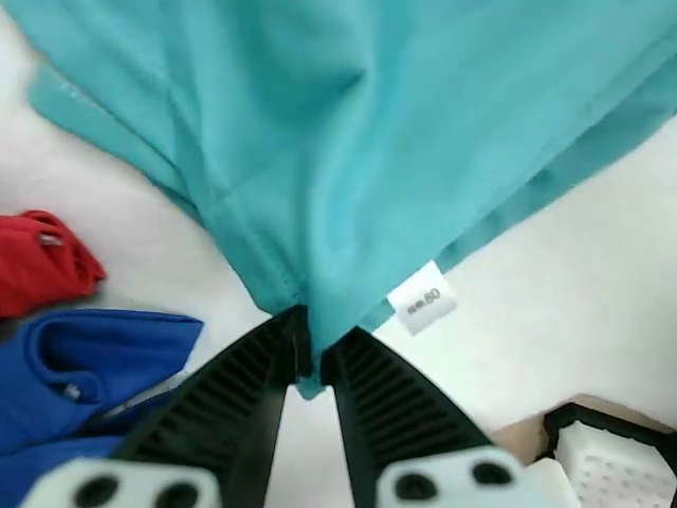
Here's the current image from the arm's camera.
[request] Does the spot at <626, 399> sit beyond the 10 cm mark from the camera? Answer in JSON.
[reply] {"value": true}
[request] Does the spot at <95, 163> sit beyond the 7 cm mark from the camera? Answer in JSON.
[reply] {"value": true}
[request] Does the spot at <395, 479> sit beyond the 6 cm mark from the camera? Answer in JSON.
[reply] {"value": true}
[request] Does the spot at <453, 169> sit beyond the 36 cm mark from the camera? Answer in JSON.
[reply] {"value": false}
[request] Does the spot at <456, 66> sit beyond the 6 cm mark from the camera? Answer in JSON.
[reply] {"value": true}
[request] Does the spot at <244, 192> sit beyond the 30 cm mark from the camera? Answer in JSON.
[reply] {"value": false}
